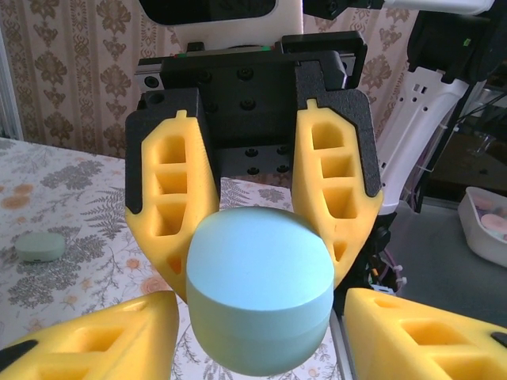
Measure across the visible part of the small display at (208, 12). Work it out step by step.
Actual size ≈ 3.8 cm
Edges: (146, 12), (268, 12)
Size in the image = 268 - 146 = 122 px
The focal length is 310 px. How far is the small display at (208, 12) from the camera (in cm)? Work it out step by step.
Distance from the camera = focal length × actual size / size in the image = 310 × 3.8 / 122 = 9.7 cm
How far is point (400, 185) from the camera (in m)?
0.422
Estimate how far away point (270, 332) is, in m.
0.068
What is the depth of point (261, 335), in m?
0.068
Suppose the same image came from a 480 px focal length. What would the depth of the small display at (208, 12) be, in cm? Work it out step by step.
Distance from the camera = focal length × actual size / size in the image = 480 × 3.8 / 122 = 15.0 cm
